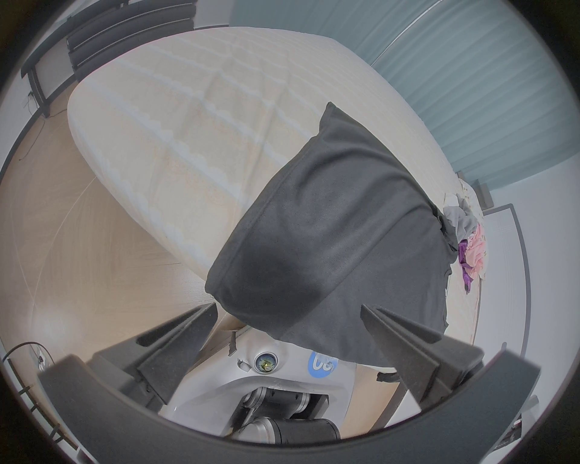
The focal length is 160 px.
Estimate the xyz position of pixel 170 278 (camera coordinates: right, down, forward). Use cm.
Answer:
(-39.6, 15.4, 43.3)

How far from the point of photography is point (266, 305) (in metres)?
0.153

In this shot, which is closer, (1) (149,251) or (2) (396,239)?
(2) (396,239)

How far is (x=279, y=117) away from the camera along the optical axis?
20.5 centimetres

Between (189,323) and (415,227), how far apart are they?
0.389 metres

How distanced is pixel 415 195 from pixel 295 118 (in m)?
0.312

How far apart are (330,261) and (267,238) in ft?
0.262

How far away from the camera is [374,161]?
10.63 inches

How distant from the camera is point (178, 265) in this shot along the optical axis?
45.4cm

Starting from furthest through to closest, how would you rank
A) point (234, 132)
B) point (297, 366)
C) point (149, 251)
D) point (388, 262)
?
point (149, 251) > point (297, 366) > point (388, 262) > point (234, 132)

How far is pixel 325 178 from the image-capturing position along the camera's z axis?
0.207 meters

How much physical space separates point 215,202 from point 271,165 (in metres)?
0.080

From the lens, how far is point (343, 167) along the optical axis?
0.228 m

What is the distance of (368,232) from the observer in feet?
0.701

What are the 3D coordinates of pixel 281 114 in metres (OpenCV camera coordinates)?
(-0.012, -0.182, 0.208)

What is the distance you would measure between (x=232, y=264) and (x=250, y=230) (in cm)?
3.8

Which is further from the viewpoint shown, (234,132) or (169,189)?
(234,132)

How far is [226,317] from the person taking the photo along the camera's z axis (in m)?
0.476

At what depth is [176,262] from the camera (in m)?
0.453

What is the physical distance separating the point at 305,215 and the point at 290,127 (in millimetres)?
140

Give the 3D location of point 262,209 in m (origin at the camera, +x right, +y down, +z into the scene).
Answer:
(-0.028, -0.024, 0.165)

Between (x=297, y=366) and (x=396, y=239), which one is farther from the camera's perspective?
(x=297, y=366)

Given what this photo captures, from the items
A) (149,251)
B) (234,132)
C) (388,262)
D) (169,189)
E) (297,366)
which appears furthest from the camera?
(149,251)
